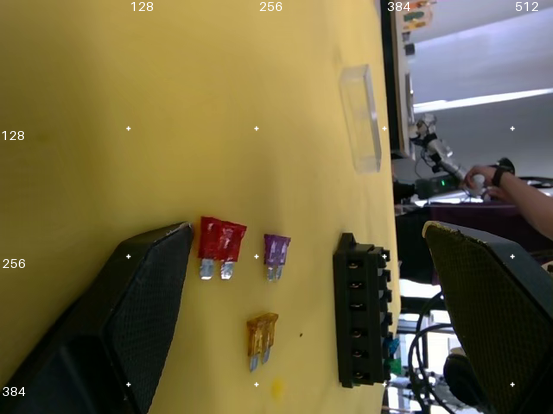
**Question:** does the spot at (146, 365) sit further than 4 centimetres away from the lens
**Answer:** yes

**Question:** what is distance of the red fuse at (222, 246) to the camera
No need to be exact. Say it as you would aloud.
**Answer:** eleven centimetres

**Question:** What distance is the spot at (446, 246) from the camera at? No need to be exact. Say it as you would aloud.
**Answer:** nine centimetres

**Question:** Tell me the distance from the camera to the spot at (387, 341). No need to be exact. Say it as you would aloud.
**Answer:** twenty-three centimetres

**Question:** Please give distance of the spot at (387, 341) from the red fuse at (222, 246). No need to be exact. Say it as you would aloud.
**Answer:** seventeen centimetres

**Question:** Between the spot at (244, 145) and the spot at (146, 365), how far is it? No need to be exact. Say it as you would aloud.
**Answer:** nine centimetres

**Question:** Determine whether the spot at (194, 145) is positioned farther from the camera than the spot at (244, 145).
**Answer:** no

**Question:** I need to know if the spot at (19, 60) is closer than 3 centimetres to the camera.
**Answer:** no

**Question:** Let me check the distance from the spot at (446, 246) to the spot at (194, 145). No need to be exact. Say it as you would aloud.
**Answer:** eight centimetres

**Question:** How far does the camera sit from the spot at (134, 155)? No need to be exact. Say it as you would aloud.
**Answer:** nine centimetres

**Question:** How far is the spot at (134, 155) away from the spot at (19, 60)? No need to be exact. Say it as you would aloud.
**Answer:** three centimetres

